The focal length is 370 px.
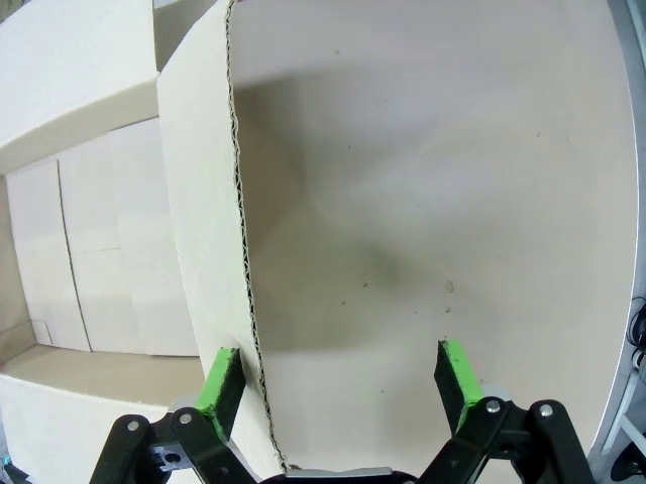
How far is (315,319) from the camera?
33.6 cm

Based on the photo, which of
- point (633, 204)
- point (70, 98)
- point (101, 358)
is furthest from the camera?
point (101, 358)

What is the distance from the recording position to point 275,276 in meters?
0.333

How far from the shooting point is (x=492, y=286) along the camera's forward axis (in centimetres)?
31.1

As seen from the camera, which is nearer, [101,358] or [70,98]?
[70,98]

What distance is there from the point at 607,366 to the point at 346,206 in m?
0.346

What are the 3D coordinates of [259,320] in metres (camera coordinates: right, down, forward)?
(-0.062, 0.066, 0.344)

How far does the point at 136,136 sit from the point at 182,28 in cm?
11.8

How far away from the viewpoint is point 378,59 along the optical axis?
0.285 m

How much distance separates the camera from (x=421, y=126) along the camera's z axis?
29.2cm

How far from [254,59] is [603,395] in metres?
0.524

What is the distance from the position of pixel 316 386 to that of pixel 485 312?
0.181 metres

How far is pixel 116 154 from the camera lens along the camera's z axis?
322 mm

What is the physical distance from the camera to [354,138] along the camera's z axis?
30.1cm

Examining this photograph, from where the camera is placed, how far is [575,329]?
0.308m

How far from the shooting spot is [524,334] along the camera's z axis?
0.316 metres

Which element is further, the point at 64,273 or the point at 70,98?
the point at 64,273

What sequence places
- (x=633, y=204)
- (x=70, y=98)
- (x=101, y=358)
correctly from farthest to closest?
(x=101, y=358) → (x=633, y=204) → (x=70, y=98)

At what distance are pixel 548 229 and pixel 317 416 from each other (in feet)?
0.977

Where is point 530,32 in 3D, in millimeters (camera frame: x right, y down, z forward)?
(193, -206, 259)

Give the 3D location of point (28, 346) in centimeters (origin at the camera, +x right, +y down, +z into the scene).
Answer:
(-41.3, 13.2, 37.9)

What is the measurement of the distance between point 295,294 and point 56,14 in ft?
1.103

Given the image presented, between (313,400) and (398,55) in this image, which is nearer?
(398,55)
